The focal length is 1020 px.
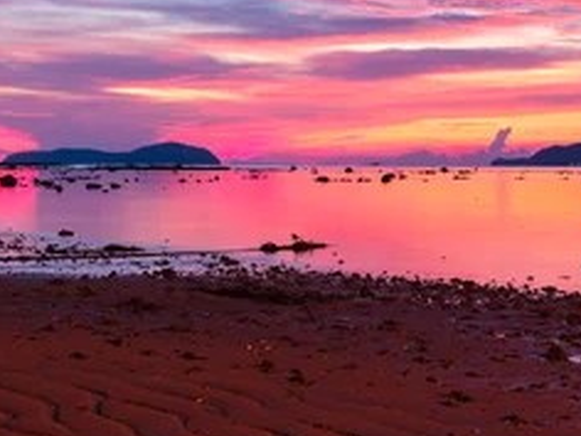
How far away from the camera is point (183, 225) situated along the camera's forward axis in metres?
54.1

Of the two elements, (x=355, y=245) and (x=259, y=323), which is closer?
(x=259, y=323)

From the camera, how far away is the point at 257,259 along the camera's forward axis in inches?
1333

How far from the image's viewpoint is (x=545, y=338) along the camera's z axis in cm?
1701

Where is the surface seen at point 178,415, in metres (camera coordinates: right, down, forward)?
(-1.17, 2.06, 10.73)

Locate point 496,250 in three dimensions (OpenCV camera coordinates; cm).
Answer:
(832, 130, 4121)

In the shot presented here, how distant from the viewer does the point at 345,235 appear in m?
48.7

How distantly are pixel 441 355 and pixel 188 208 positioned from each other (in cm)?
5826

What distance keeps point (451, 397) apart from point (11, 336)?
6.97 m

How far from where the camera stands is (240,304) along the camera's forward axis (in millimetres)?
20920

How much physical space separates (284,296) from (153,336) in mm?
6204

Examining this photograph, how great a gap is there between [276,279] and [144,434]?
1629 cm

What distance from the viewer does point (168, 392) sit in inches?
460

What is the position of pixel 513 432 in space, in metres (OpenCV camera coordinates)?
(2.29, 2.20, 10.45)

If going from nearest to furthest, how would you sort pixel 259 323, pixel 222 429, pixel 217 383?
1. pixel 222 429
2. pixel 217 383
3. pixel 259 323

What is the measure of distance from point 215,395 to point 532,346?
6562 mm

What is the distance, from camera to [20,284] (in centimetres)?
2353

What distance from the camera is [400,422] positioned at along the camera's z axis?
10.7m

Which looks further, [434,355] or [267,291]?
[267,291]

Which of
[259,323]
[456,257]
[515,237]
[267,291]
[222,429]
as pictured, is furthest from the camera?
[515,237]

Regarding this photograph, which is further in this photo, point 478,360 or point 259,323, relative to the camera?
point 259,323

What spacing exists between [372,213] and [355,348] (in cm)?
5400

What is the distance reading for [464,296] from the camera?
76.6 ft
